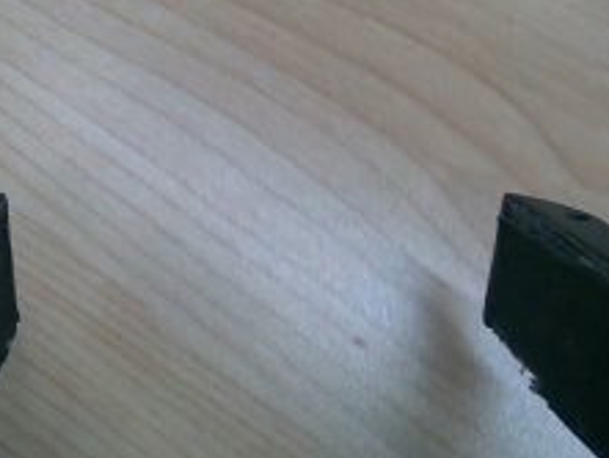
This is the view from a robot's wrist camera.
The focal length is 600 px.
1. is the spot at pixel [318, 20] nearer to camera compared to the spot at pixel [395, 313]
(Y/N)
N.
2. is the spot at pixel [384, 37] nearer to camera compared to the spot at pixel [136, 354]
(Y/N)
N.
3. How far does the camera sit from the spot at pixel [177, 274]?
4.8in.
